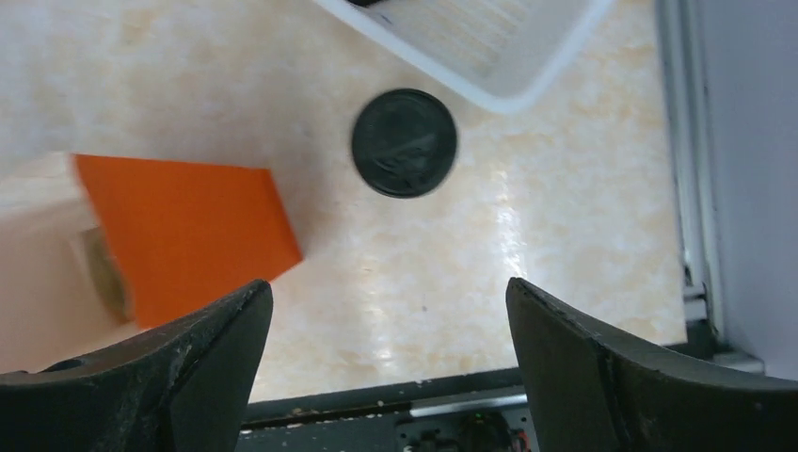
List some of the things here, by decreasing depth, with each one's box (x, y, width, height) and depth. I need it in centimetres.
1. white plastic tray: [315, 0, 299, 113]; 41.7 cm
2. black object: [352, 89, 105, 109]; 32.6 cm

